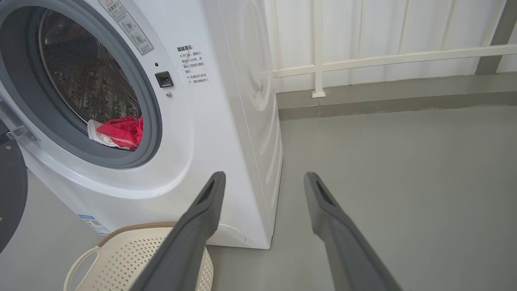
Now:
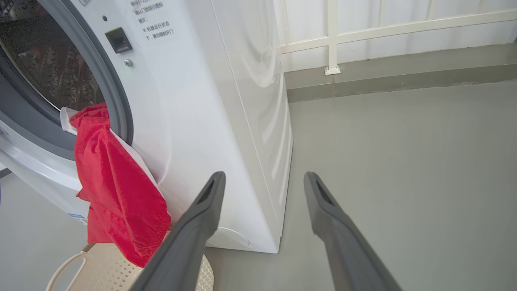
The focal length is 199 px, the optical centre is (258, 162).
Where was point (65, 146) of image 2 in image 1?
[93, 152]
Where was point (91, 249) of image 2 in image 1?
[105, 244]
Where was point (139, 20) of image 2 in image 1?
[186, 71]
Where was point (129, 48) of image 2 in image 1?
[171, 85]
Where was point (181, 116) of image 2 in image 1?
[204, 133]
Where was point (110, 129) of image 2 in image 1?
[141, 139]
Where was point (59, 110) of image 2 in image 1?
[87, 122]
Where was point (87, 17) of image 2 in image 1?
[142, 62]
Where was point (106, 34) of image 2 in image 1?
[156, 74]
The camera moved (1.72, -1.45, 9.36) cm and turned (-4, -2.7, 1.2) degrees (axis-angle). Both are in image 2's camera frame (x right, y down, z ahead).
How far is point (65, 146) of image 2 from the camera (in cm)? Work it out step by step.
Match in image 1: (93, 152)
Lens distortion: too large to triangulate
Estimated depth ≈ 38.9 cm
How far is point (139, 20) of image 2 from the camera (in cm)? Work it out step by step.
Match in image 1: (186, 71)
Lens distortion: small
Without the rotation = (186, 71) rotated by (4, 2.7, -1.2) degrees = (192, 57)
Disparity in x = 192 - 139 = 53 px
Pixels from centre = 192 - 258 = -66 px
Depth = (focal length × move right - pixels from centre × move ahead) / disparity = (199 × 1.72 - (-66) × 9.36) / 53 = (342.28 - (-617.76)) / 53 = 960.04 / 53 = 18.1 cm
